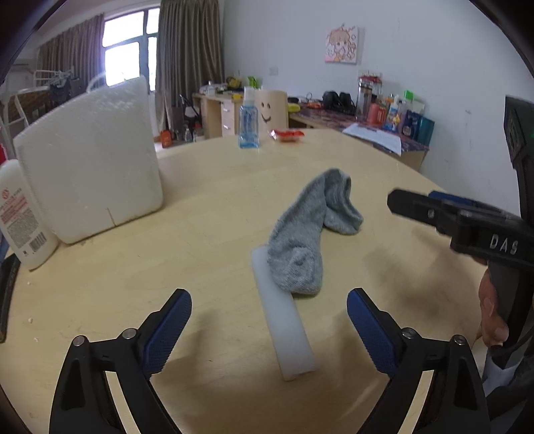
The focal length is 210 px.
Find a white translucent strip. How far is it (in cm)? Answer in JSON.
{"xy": [295, 356], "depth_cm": 11.1}
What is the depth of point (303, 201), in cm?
19.2
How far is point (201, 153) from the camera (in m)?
0.375
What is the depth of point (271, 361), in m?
0.114
